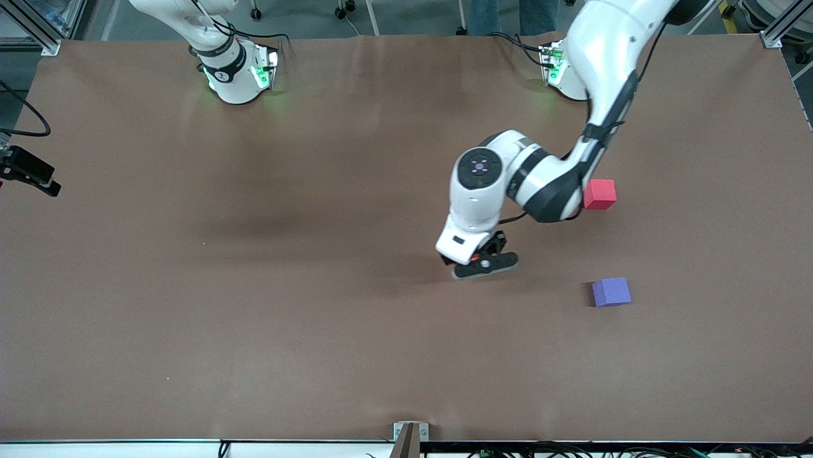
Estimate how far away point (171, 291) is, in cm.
108.9
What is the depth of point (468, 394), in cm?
98.7
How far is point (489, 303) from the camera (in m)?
1.063
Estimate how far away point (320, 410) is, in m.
0.982
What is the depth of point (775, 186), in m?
1.162
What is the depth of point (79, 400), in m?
0.995
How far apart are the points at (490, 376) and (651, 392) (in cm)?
37.6
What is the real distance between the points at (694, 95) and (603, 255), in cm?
62.9
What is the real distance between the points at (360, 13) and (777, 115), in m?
2.073
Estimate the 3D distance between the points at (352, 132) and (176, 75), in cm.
61.5
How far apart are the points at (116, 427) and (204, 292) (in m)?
0.351
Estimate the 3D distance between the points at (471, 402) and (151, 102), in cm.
127.9
